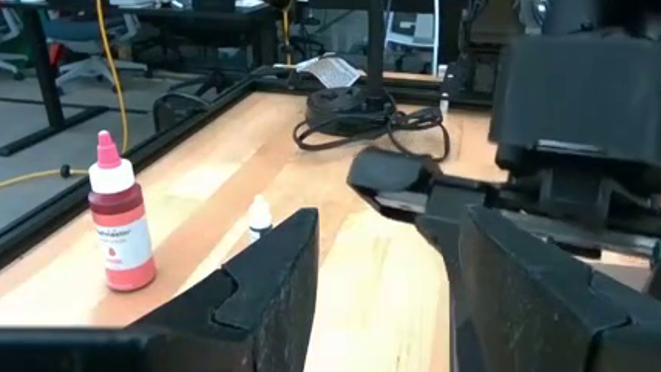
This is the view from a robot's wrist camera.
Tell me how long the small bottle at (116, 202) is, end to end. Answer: 11.8 cm
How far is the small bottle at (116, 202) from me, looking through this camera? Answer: 33.9 cm
